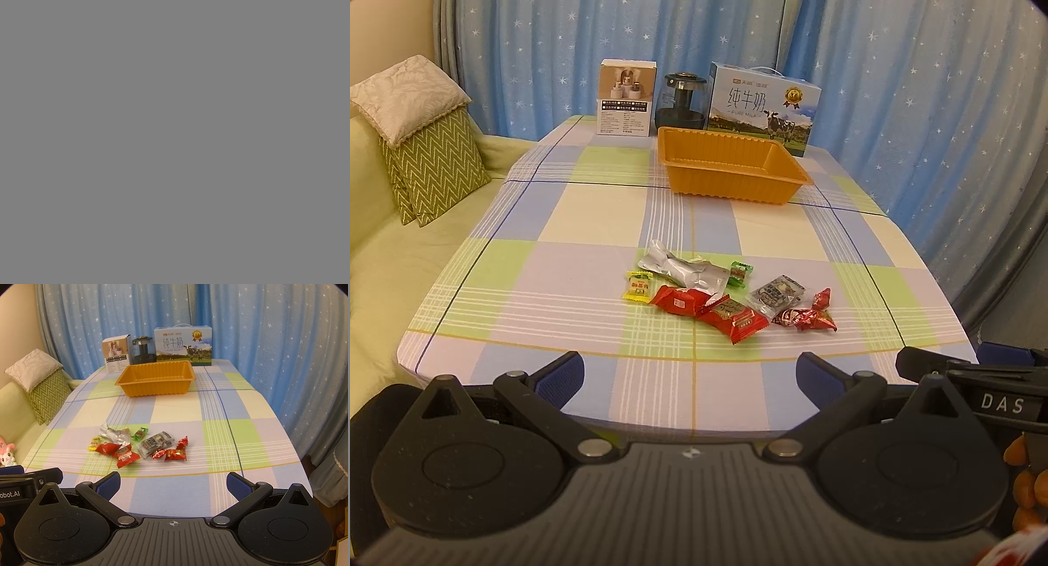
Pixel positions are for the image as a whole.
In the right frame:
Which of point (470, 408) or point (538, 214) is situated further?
point (538, 214)

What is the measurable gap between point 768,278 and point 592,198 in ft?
1.028

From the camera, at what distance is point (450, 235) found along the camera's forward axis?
87.2 centimetres

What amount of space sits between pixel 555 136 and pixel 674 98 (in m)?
0.311

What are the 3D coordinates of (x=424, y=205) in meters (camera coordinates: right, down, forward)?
(-0.978, -0.256, 0.874)

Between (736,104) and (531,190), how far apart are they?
0.514 m

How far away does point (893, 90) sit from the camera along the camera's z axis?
75.4cm

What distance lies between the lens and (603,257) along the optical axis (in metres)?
0.421

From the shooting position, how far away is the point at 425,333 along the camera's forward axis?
28.2 cm

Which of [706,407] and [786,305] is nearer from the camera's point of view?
[706,407]

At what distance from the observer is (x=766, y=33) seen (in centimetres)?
71.5

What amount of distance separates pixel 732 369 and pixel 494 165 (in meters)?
1.335

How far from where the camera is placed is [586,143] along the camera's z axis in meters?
0.689

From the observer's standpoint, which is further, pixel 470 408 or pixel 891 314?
pixel 891 314

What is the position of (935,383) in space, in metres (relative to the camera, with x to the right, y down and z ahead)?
(0.072, 0.032, 0.072)

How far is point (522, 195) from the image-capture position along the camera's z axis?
19.76 inches

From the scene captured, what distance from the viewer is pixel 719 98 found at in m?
0.701
